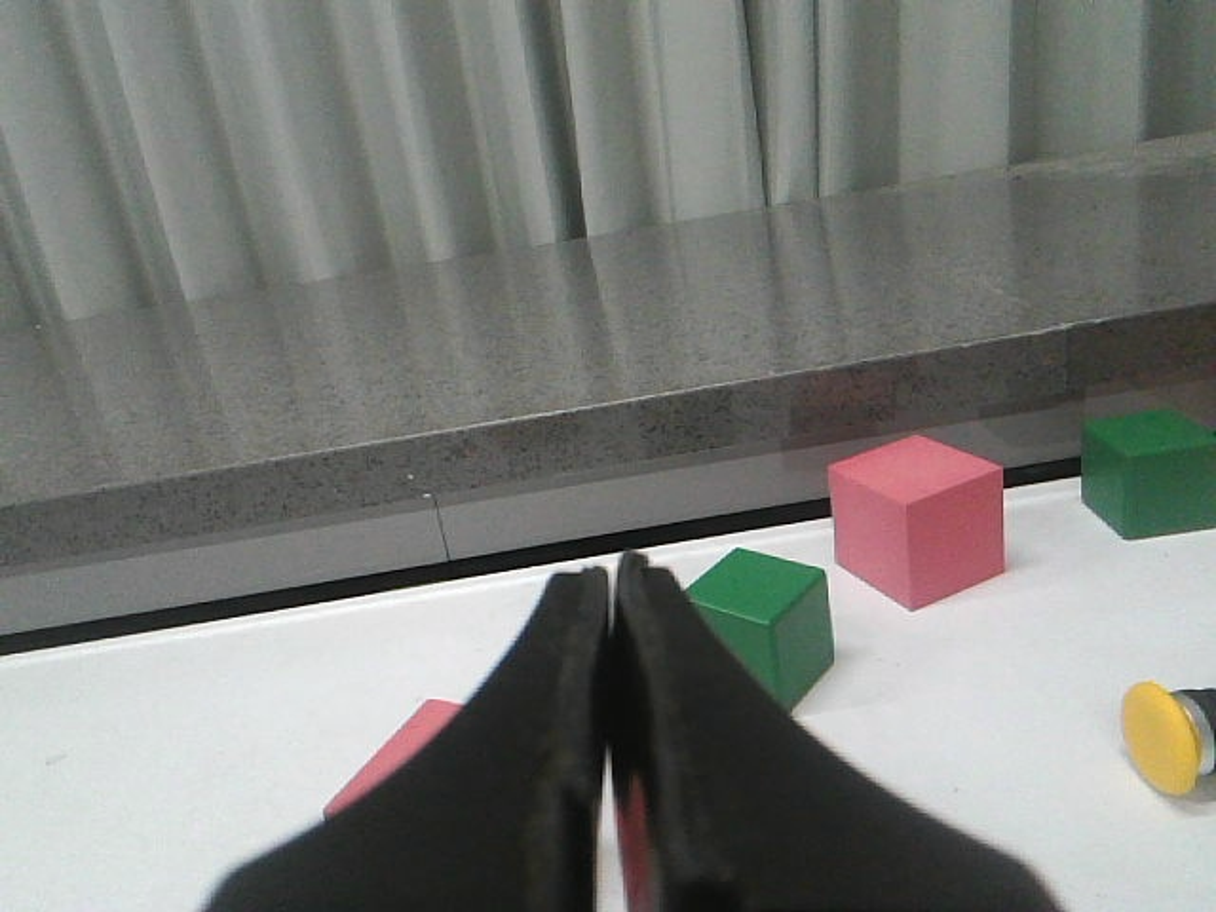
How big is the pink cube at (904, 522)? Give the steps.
Real span: about 8.2 cm
Edge pixels: (835, 529), (1001, 513)
Span in the image = sqrt((1001 - 835)^2 + (529 - 513)^2) = 167 px
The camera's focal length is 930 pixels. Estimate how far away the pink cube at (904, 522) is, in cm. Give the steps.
Depth = focal length * real span / span in the image = 930 * 8.2 / 167 = 45.7 cm
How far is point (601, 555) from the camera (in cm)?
57.8
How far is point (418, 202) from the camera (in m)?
1.10
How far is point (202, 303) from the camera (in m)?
1.13
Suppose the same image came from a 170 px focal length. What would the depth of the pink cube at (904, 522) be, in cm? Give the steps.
Depth = focal length * real span / span in the image = 170 * 8.2 / 167 = 8.3 cm
